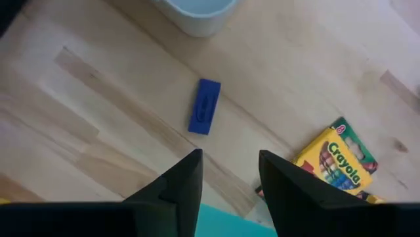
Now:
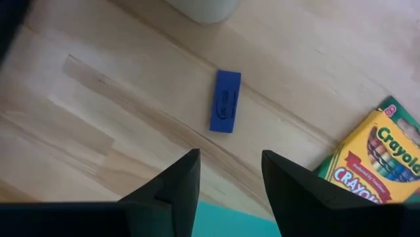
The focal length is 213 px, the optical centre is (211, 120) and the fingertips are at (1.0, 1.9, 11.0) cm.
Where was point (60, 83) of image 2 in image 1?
[51, 73]
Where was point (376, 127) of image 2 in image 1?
[328, 142]
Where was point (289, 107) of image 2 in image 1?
[258, 117]
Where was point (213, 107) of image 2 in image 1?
[193, 110]
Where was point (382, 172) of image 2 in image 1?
[329, 180]
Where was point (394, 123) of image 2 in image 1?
[342, 140]
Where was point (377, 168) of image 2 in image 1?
[325, 176]
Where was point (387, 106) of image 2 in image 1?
[339, 125]
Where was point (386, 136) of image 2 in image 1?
[335, 150]
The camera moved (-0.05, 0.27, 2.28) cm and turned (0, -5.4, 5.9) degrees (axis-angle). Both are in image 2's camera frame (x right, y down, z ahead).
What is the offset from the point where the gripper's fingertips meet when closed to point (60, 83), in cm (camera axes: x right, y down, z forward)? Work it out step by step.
Match in image 1: (51, 73)
Lens distortion: small
Without the rotation = (51, 73) rotated by (0, 5.4, -5.9) degrees = (77, 91)
Shift in x = 77 - 60 = 17 px
Pixels from centre = 77 - 211 = -134 px
Depth = (focal length * move right - pixels from centre * move ahead) / shift = (213 * (-0.05) - (-134) * 2.28) / 17 = (-10.65 - (-305.52)) / 17 = 294.87 / 17 = 17.3 cm
Right of the camera ~ -12.4 cm
Down from the camera ~ -3.0 cm
Offset = (right, down, depth) - fingertips = (-12.4, -3.0, 17.3) - (1.0, 1.9, 11.0) = (-13.4, -4.9, 6.3) cm
Between the fingers? no
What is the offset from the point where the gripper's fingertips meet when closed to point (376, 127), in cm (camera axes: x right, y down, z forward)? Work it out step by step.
Match in image 1: (328, 142)
Lens distortion: small
Without the rotation = (328, 142) rotated by (0, 5.4, -5.9) degrees = (357, 129)
Shift in x = 357 - 376 = -19 px
Pixels from centre = 357 - 211 = 146 px
Depth = (focal length * move right - pixels from centre * move ahead) / shift = (213 * (-0.05) - 146 * 2.28) / (-19) = (-10.65 - 332.88) / (-19) = -343.53 / (-19) = 18.1 cm
Right of the camera ~ 14.2 cm
Down from the camera ~ 0.6 cm
Offset = (right, down, depth) - fingertips = (14.2, 0.6, 18.1) - (1.0, 1.9, 11.0) = (13.2, -1.3, 7.1) cm
Between the fingers? no
